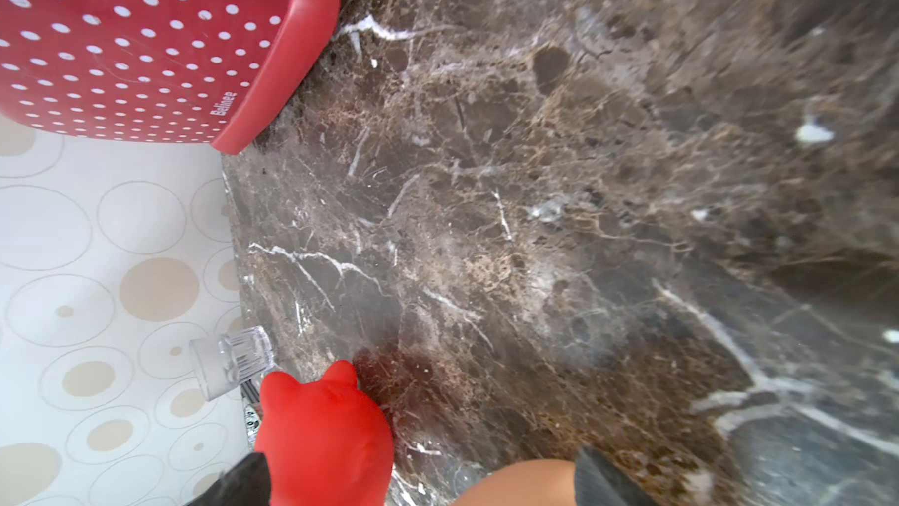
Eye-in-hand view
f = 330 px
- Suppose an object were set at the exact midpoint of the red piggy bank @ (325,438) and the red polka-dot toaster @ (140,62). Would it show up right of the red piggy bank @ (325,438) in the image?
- No
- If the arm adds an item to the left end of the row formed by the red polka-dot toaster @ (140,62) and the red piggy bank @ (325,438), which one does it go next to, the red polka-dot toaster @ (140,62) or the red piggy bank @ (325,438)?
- The red polka-dot toaster
